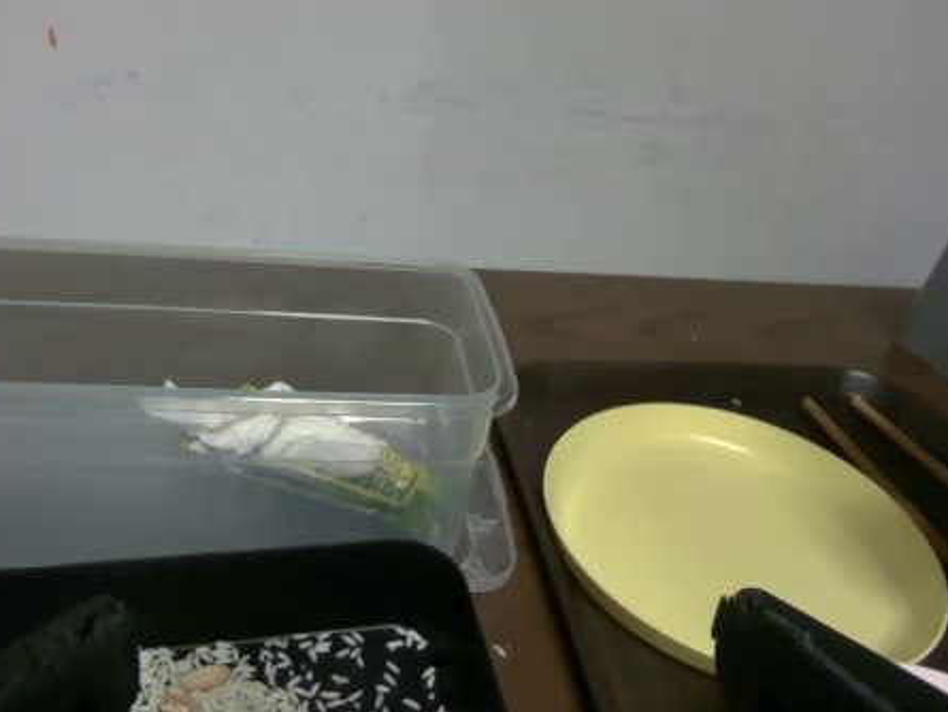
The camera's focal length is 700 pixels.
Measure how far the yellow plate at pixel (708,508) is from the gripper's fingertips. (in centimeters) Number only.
30.6
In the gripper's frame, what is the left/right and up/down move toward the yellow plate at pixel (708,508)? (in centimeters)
right: 14.9 and down: 14.4
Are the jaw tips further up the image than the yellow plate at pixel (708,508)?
no
